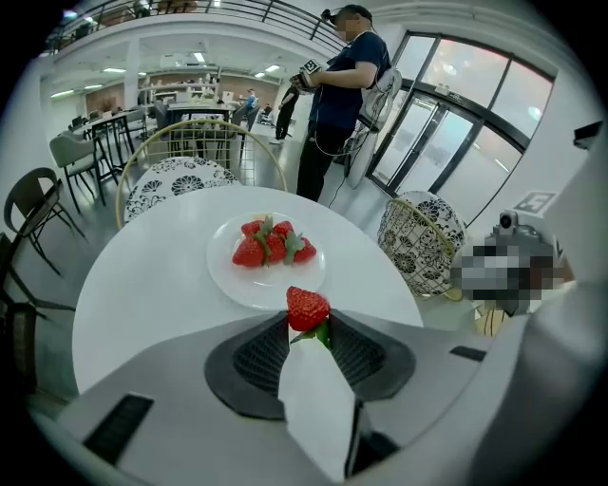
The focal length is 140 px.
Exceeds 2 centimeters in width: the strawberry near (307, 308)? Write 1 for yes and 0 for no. 1
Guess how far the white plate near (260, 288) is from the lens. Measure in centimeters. 14.8 centimeters.
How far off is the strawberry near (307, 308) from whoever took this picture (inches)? 4.3 inches.
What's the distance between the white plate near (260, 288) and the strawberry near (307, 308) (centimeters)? 6.4 centimeters.
